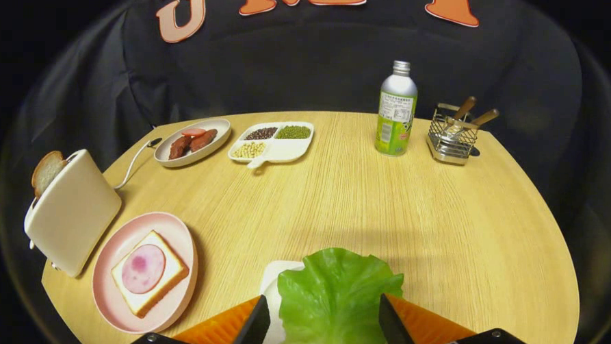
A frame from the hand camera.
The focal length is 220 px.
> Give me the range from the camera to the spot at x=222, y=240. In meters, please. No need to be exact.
0.27 meters.
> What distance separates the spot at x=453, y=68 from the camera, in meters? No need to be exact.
0.45 meters.
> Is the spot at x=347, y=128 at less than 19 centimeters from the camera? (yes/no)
No.
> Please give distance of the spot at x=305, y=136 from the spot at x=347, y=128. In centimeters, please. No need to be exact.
10 centimeters.
